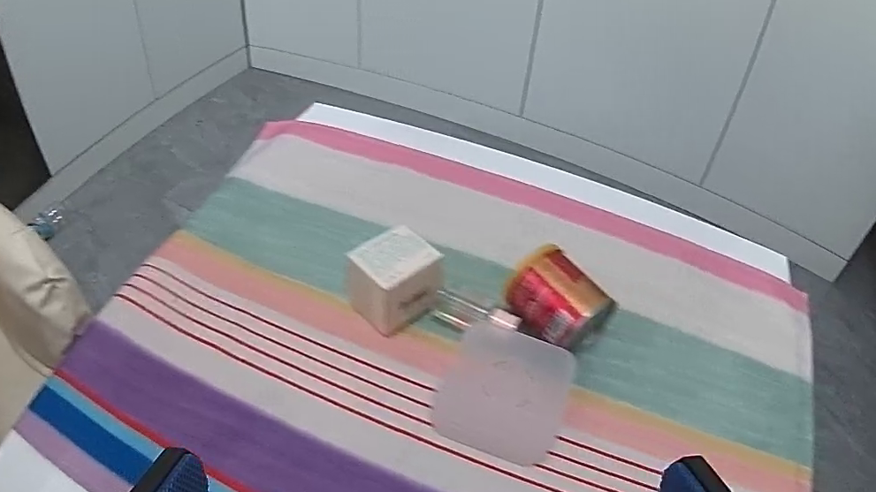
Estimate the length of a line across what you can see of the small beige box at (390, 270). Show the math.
Real size ≈ 6.3 cm
Endpoints: (371, 240), (419, 316)
Size in the image = √((419 − 371)² + (316 − 240)²) = 90 px
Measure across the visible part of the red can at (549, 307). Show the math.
Real size ≈ 5.7 cm
Endpoints: (526, 331), (583, 272)
Size in the image = √((583 − 526)² + (331 − 272)²) = 82 px
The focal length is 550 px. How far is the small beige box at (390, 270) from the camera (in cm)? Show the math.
Depth = focal length × real size / size in the image = 550 × 6.3 / 90 = 38.5 cm
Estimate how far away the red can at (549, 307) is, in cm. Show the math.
Depth = focal length × real size / size in the image = 550 × 5.7 / 82 = 38.2 cm
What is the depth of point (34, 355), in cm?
38.6
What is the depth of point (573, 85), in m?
1.16
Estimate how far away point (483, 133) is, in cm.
136.2
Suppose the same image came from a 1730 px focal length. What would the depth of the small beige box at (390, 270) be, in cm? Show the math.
Depth = focal length × real size / size in the image = 1730 × 6.3 / 90 = 121.1 cm
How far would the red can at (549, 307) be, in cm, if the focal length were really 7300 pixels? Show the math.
Depth = focal length × real size / size in the image = 7300 × 5.7 / 82 = 507.4 cm
